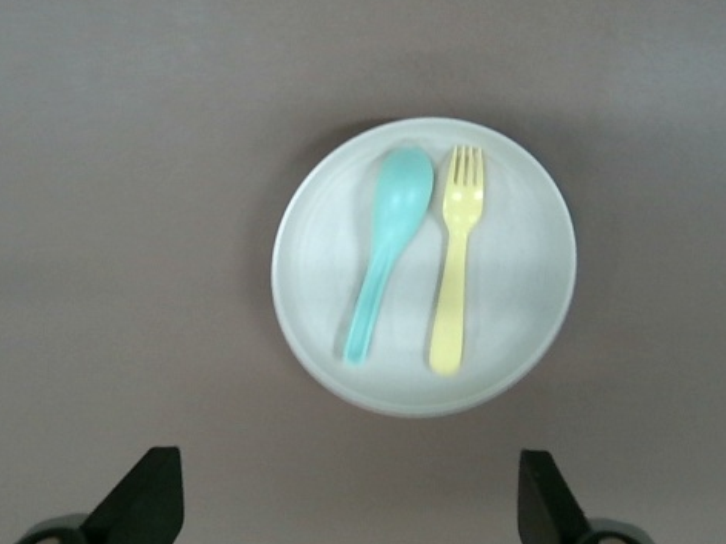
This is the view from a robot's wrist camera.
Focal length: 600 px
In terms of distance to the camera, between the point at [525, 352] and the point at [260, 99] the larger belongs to the point at [525, 352].
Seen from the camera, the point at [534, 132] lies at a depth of 37.8 centimetres.
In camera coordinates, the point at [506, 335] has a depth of 41.1 centimetres.
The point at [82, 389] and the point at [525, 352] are 29.6 centimetres apart.
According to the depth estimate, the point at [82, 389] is 39.5 centimetres from the camera.
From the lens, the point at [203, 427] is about 41.2 centimetres away.
